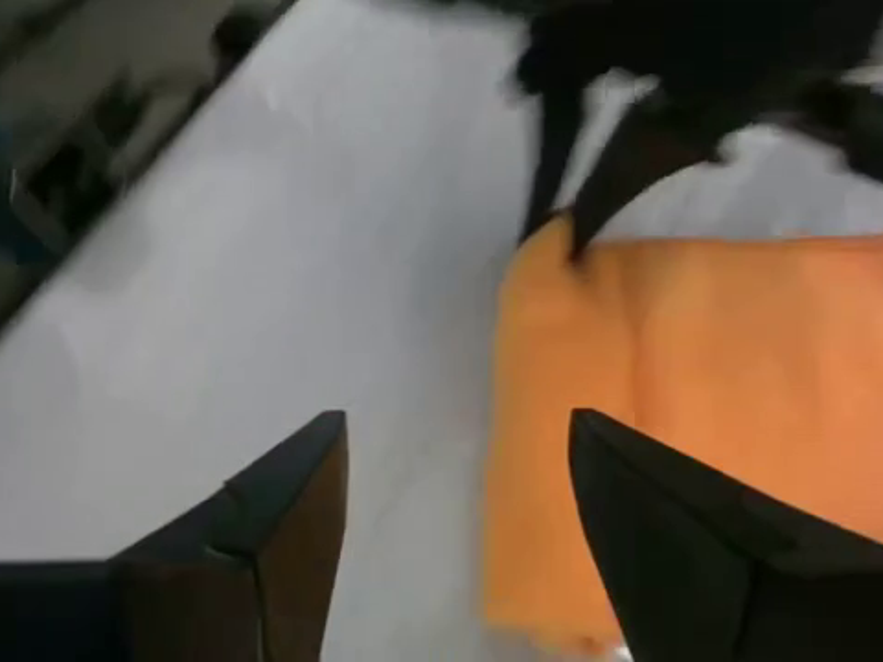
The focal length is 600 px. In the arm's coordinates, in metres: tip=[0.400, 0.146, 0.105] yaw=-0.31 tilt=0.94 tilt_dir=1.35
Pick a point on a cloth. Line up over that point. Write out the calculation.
Cloth: pixel (786, 355)
Where the gripper would land: (474, 561)
Offset right in the image ≈ 0.124 m
Offset up in the image ≈ 0.072 m
Image right, in the arm's axes = (cos(yaw), sin(yaw)) = (cos(-0.31), sin(-0.31)) = (0.952, -0.305)
Image up, in the arm's axes = (-sin(yaw), cos(yaw)) = (0.305, 0.952)
Move = offset right × image right + offset up × image up = 0.124 × (0.952, -0.305) + 0.072 × (0.305, 0.952) = (0.140, 0.031) m
Goal = tip + move = (0.400, 0.146) + (0.140, 0.031) = (0.540, 0.177) m
Distance to move = √(0.140² + 0.031²) = 0.143 m
Lined up before the move (within 0.02 m)? 0.143 ≥ 0.02, so no
